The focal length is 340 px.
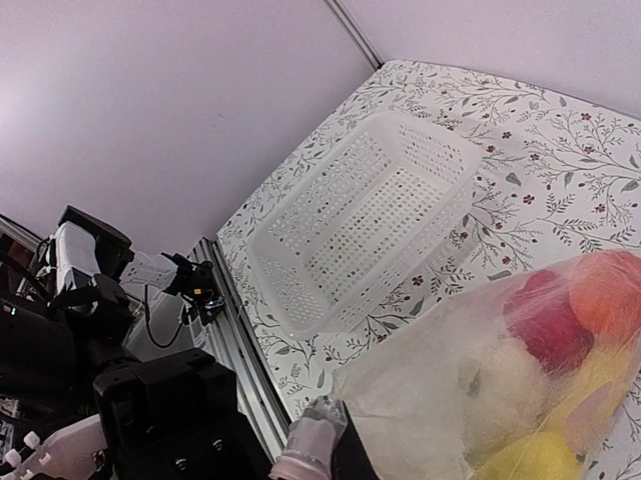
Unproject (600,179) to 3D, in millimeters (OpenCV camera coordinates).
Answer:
(386, -81, 359)

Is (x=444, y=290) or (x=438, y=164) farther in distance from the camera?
(x=438, y=164)

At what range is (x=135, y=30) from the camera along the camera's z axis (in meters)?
0.61

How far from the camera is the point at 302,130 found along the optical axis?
94.5 cm

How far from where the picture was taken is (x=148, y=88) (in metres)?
0.70

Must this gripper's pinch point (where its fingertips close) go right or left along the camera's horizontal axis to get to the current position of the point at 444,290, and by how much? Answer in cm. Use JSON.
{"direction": "right", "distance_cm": 16.4}

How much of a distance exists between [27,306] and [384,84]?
86.6 centimetres

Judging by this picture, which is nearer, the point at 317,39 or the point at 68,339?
the point at 68,339

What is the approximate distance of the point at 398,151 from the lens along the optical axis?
599 millimetres

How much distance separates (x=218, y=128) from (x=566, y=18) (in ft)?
2.63

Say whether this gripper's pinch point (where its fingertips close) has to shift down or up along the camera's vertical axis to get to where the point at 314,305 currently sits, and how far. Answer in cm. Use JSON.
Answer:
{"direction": "down", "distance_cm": 5.4}

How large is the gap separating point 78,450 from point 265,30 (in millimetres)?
910

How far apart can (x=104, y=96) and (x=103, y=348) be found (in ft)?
2.37

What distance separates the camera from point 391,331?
1.494 ft

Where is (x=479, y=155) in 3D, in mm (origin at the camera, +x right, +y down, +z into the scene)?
(195, -102, 385)

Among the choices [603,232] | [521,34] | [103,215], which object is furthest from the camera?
[103,215]

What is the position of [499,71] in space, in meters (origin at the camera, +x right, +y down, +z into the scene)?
(0.363, -0.340, 0.577)

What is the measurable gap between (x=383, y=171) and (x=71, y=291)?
535 mm

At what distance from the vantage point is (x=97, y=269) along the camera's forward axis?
313 millimetres

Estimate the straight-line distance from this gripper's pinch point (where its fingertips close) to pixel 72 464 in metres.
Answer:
0.12

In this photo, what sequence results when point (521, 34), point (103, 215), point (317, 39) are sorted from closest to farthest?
point (521, 34)
point (103, 215)
point (317, 39)

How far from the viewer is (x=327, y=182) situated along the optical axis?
0.60 meters

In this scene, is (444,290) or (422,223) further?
(444,290)

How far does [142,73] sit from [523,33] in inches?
31.85

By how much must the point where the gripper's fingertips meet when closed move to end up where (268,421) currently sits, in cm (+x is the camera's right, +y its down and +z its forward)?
(-8.5, 24.1, 39.4)

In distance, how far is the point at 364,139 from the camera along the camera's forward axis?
58.2 cm

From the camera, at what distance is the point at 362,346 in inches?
18.53
